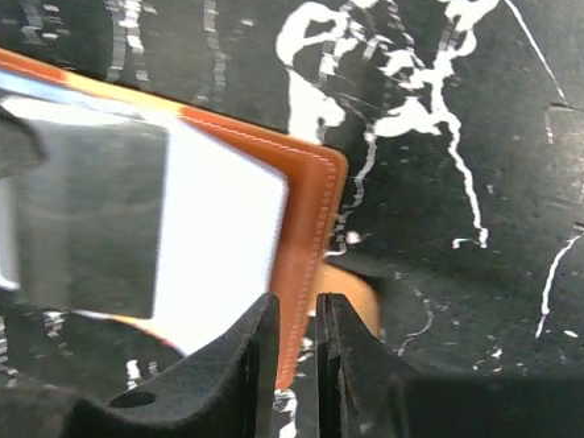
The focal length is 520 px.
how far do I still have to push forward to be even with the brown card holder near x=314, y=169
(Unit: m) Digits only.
0.043
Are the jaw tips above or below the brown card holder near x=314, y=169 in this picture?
below
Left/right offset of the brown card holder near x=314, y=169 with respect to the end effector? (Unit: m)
right 0.005
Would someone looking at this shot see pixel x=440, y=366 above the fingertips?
no
